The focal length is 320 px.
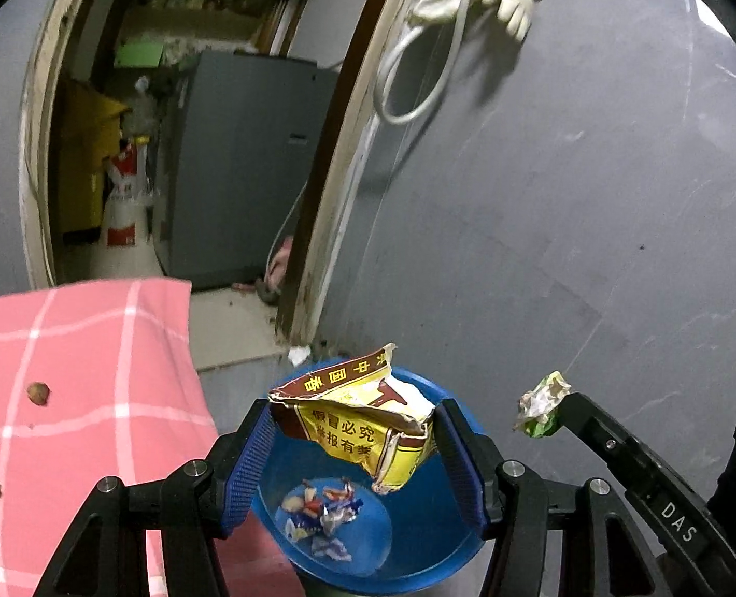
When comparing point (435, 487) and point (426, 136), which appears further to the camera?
point (426, 136)

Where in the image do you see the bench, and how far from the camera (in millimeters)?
(90,389), 141 millimeters

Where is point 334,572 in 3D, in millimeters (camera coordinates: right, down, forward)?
(-23, 211, 177)

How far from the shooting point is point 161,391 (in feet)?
0.55

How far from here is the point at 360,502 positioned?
1.497 feet

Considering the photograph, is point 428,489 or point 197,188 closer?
point 428,489

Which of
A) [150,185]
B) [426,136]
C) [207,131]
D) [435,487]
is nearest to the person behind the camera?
[435,487]

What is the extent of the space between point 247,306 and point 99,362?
0.97m

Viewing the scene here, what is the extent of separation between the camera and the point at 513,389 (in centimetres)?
57.9

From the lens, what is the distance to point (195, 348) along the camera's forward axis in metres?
0.86

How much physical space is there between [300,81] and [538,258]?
0.89 meters

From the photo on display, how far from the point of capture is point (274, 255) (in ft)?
3.74

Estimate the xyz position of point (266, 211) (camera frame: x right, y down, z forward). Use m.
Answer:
(-0.352, -0.311, 1.052)

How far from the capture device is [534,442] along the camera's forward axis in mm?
538

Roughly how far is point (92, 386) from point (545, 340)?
64.0 centimetres

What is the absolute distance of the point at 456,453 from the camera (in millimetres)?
84

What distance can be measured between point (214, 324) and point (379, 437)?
1011 millimetres

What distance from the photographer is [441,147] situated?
661 millimetres
